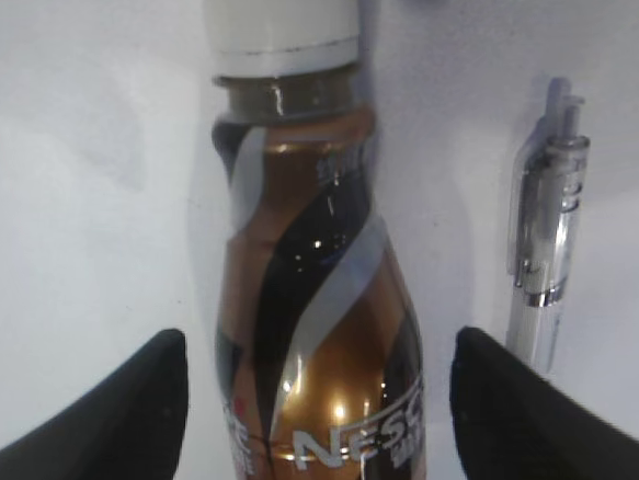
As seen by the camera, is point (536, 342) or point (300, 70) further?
point (536, 342)

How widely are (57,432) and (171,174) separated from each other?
3.58 inches

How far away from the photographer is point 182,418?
11.5 cm

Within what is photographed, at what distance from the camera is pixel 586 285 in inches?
7.00

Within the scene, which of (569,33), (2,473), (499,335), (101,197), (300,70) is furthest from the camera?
(499,335)

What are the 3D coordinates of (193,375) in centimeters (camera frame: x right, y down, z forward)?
(-4.5, 4.9, 19.5)

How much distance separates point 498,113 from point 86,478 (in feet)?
0.425

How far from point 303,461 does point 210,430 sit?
0.088m

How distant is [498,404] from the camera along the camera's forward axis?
3.77 inches

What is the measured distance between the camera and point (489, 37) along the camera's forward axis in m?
0.139

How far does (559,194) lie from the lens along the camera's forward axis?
0.152 meters

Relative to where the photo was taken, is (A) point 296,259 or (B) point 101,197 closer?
(A) point 296,259

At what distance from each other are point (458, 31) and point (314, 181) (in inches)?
2.40

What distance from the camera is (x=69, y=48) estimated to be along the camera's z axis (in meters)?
0.139

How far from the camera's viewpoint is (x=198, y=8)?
5.29 inches

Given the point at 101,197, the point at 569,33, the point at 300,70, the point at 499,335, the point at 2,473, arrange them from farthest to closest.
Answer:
the point at 499,335, the point at 101,197, the point at 569,33, the point at 300,70, the point at 2,473

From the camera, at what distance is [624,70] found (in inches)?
5.67

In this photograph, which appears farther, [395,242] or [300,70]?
[395,242]

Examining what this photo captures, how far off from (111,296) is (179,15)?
0.303 ft

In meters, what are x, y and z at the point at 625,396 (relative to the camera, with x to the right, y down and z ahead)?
(0.111, 0.057, 0.202)

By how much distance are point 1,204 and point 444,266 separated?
5.38 inches

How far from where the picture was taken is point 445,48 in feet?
0.461

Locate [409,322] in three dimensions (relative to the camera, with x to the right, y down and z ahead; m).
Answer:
(0.023, 0.021, 0.138)
